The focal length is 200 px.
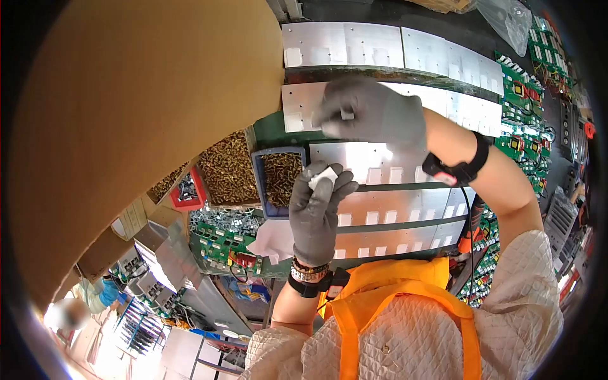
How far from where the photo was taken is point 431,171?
0.234 meters

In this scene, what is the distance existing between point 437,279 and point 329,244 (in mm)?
349

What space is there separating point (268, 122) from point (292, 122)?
0.060 meters

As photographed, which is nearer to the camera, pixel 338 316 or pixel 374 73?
pixel 338 316

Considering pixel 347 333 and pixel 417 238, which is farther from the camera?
pixel 417 238

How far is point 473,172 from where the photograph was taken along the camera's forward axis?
170 millimetres

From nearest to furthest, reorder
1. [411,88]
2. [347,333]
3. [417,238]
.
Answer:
1. [347,333]
2. [411,88]
3. [417,238]

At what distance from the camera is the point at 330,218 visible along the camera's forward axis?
29.1 cm

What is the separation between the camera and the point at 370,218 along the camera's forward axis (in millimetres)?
403

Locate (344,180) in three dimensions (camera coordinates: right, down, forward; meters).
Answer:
(0.058, -0.004, 0.278)

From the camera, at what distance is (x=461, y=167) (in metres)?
0.181

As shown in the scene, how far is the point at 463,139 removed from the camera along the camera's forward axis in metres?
0.162

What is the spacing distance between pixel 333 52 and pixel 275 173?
0.832 ft

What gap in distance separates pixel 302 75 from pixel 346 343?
421mm

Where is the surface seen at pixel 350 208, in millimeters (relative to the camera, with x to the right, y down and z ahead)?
(121, 66, 501)

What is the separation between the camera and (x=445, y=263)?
42.5 centimetres

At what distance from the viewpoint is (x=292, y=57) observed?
0.903ft

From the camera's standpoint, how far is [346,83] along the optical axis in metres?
0.195

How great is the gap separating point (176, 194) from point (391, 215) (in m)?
0.501

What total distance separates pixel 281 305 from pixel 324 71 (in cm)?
45.1

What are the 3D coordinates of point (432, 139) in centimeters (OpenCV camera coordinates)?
(13.6, -4.6, 17.1)

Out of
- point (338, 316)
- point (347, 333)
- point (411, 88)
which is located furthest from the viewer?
point (411, 88)
